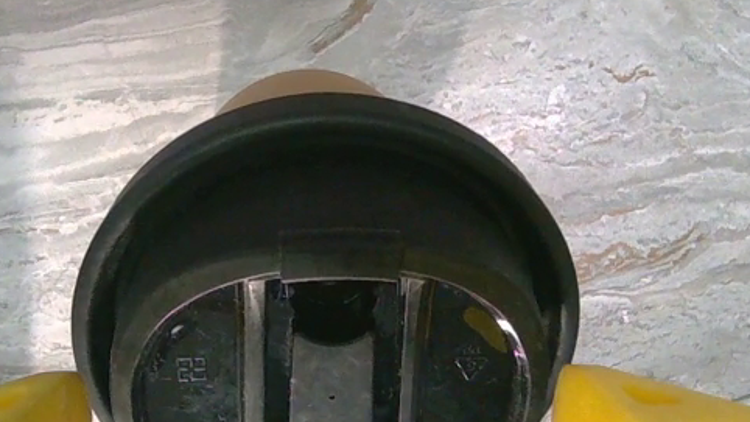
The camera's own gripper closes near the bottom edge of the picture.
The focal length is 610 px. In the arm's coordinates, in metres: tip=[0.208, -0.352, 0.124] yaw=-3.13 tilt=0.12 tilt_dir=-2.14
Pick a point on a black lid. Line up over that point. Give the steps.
Black lid: at (327, 296)
Where the gripper would land: (318, 403)
Gap right in the picture ~ 0.001 m
Gap up in the picture ~ 0.018 m
Picture right, in the arm's axes = (cos(yaw), sin(yaw)) = (cos(-3.13), sin(-3.13)) = (-1.000, -0.012)
Picture up, in the arm's axes = (-sin(yaw), cos(yaw)) = (0.012, -1.000)
Move = gap right * picture right + gap up * picture up = 0.001 * (-1.000, -0.012) + 0.018 * (0.012, -1.000) = (-0.001, -0.018) m
New position = tip + move = (0.208, -0.352) + (-0.001, -0.018) = (0.207, -0.370) m
Length of the move = sqrt((-0.001)**2 + (-0.018)**2) = 0.018 m
Lined up before moving (within 0.02 m)? 0.018 < 0.02, so yes
